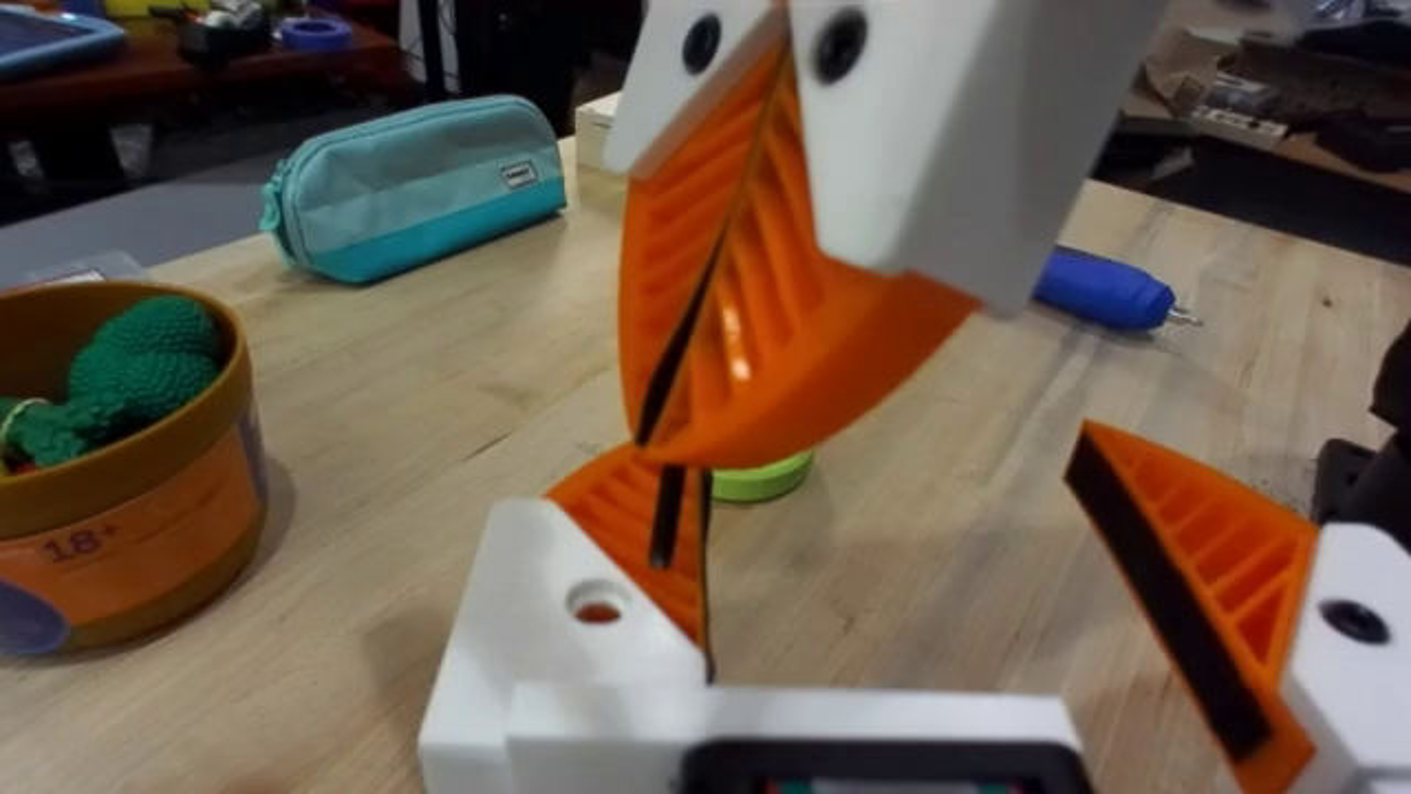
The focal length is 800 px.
- breadth of the teal pouch near [419, 188]: 102 mm
- 3D dist the bucket near [155, 530] to the teal pouch near [419, 188]: 341 mm
- length estimate for the teal pouch near [419, 188]: 228 mm
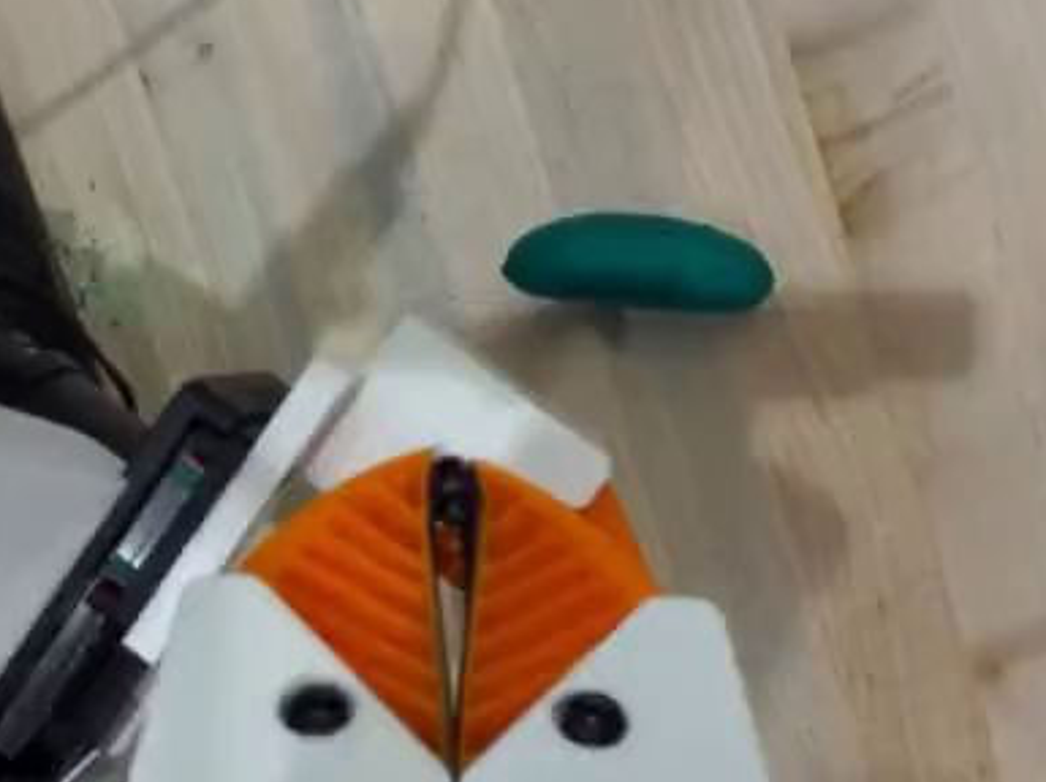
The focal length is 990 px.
- breadth of the vegetable near [642, 264]: 32 mm
- length estimate for the vegetable near [642, 264]: 90 mm
